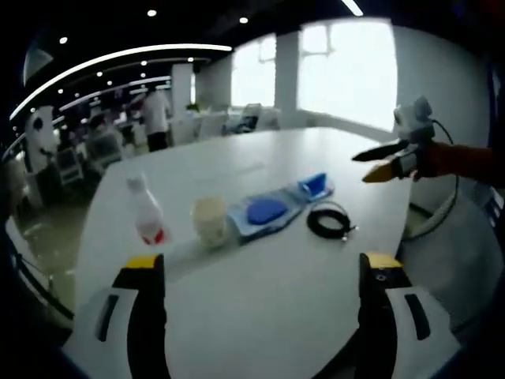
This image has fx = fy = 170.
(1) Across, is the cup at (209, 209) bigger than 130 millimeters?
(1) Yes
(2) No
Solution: 2
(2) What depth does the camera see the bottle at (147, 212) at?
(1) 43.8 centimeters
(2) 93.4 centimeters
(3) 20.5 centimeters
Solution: 3
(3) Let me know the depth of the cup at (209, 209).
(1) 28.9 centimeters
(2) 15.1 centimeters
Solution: 1
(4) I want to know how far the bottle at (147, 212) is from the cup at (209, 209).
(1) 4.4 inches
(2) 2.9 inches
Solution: 1
